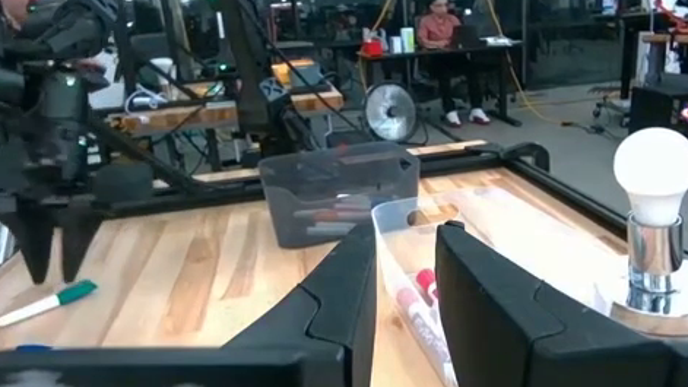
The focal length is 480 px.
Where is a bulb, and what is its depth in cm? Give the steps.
Position in the image: (655, 155)
Edges: (632, 214), (672, 131)
Size in pixels = sqrt((672 - 632)**2 + (214 - 131)**2) = 92 px
Physical size ~ 7.1 cm
Distance from the camera = focal length * physical size / size in pixels = 480 * 7.1 / 92 = 37.0 cm
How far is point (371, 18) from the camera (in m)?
3.96
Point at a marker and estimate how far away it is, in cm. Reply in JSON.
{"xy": [73, 292], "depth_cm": 49.8}
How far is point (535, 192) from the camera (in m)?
0.69
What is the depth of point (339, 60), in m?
3.85
